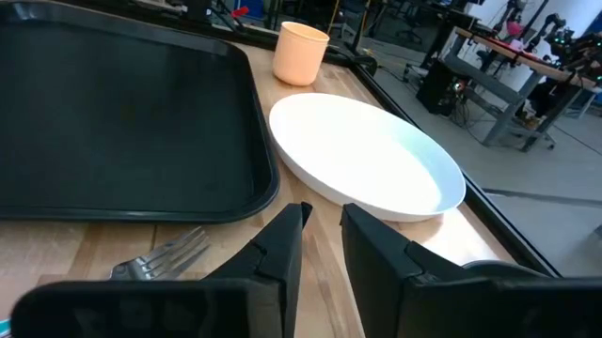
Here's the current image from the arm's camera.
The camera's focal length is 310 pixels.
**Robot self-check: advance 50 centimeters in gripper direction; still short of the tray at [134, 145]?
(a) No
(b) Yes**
(a) No

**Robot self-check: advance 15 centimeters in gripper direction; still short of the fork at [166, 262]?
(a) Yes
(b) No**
(b) No

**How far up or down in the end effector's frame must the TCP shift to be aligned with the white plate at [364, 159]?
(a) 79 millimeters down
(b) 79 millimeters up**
(a) 79 millimeters down

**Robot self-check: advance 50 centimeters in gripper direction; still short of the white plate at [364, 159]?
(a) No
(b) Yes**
(a) No

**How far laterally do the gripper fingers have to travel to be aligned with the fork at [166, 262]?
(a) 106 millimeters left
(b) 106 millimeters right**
(a) 106 millimeters left

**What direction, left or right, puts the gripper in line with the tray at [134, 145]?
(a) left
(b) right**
(a) left

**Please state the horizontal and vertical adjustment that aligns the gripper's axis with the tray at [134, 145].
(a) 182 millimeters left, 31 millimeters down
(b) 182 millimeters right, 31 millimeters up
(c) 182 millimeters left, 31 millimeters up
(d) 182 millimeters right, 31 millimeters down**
(a) 182 millimeters left, 31 millimeters down

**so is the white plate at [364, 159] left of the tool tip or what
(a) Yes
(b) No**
(b) No

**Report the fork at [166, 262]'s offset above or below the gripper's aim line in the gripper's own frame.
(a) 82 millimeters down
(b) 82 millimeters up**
(a) 82 millimeters down

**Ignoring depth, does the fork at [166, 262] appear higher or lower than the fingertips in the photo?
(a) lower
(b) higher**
(a) lower

